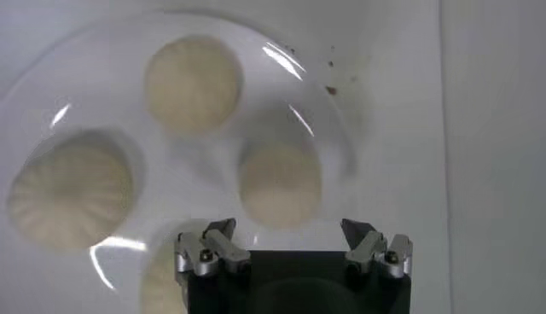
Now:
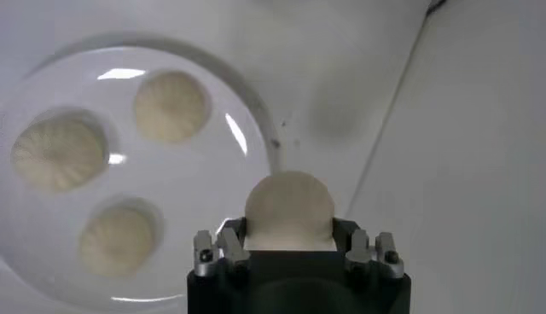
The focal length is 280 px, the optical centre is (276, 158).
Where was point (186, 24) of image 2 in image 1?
out of view
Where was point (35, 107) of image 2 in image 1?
[20, 146]
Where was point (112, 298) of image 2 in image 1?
out of view
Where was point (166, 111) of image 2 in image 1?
[192, 85]
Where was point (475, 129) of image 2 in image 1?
out of view
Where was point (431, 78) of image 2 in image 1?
out of view
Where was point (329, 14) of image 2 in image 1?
out of view
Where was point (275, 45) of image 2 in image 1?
out of view
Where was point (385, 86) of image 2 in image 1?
out of view
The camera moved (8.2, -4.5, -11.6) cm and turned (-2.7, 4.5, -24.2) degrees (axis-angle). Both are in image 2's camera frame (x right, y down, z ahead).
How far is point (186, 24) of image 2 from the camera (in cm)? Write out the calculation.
In image 1: out of view, so can't triangulate
Depth by eye ≈ 35.8 cm
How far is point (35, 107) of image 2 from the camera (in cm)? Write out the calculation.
In image 1: (20, 146)
Lens distortion: small
Corrected for the turn = (20, 146) rotated by (2.7, -4.5, 24.2) degrees = (7, 13)
Disparity in y = 13 - 107 = -94 px
Pixels from centre = 13 - 158 = -145 px
Depth = (focal length * move down - pixels from centre * move ahead) / disparity = (280 * (-4.5) - (-145) * (-11.6)) / (-94) = (-1260 - 1682) / (-94) = -2942 / (-94) = 31.3 cm
